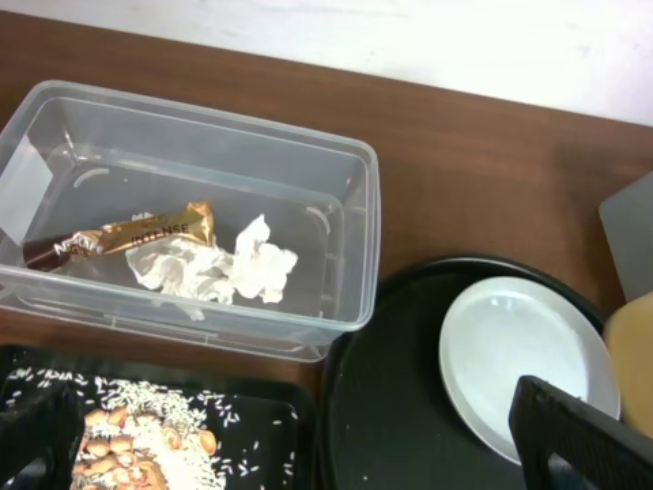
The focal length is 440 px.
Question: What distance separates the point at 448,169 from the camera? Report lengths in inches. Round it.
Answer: About 23 inches.

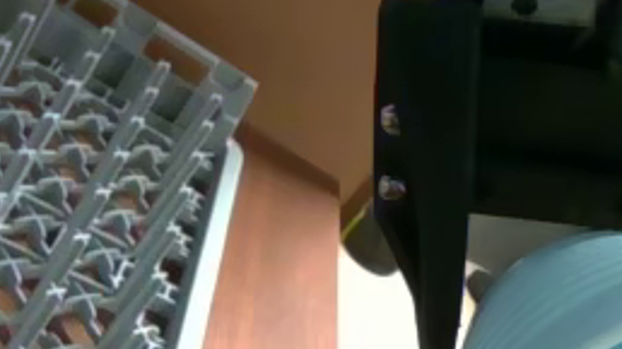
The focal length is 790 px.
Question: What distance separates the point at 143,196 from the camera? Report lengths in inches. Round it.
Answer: About 28 inches.

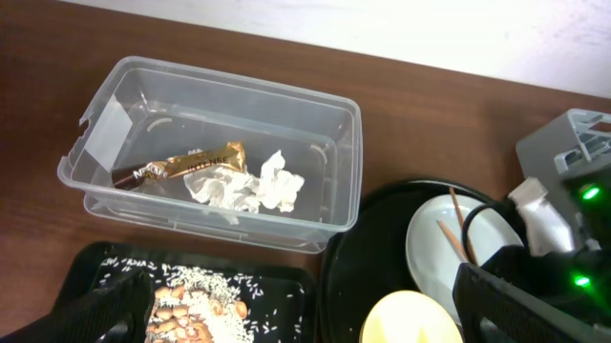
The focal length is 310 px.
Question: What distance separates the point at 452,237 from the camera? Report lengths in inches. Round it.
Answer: About 18 inches.

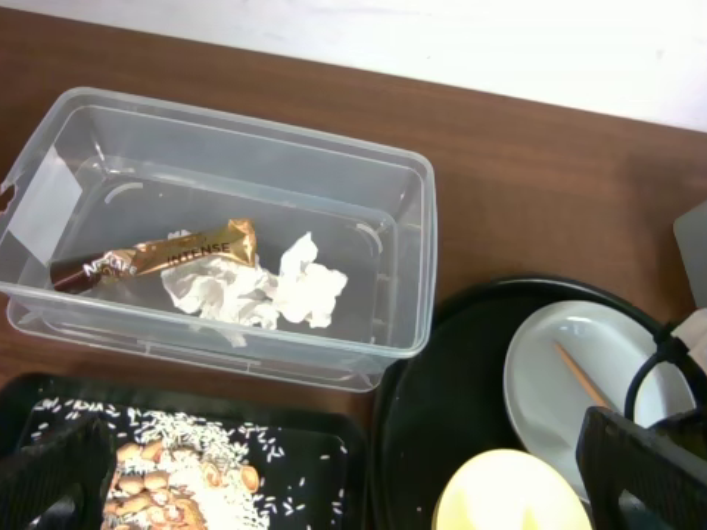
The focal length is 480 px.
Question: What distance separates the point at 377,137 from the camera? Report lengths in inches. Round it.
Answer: About 22 inches.

